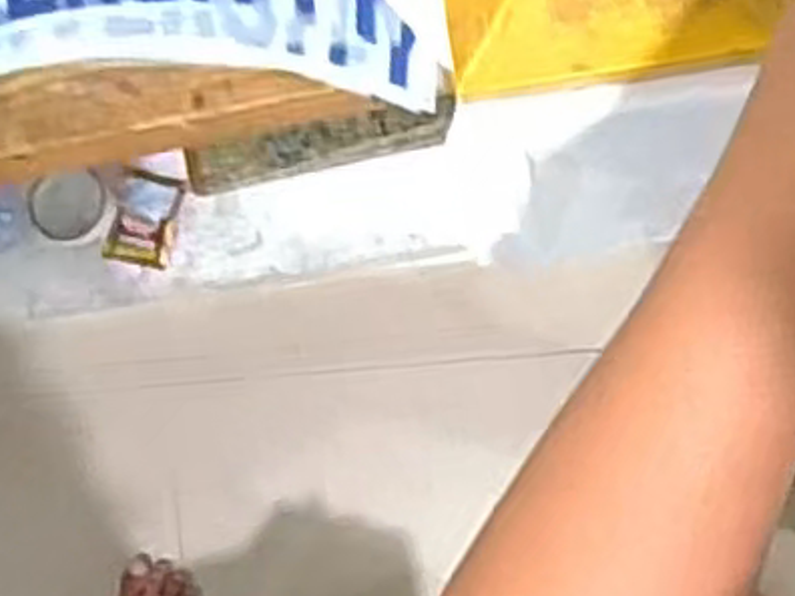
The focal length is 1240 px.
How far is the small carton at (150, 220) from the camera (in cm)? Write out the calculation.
Edges: (157, 171), (132, 267)
Physical size ≈ 11.1 cm
Size in the image = √((157 - 132)² + (267 - 171)²) = 99 px
Distance from the camera = focal length · physical size / size in the image = 1240 · 11.1 / 99 = 139.0 cm
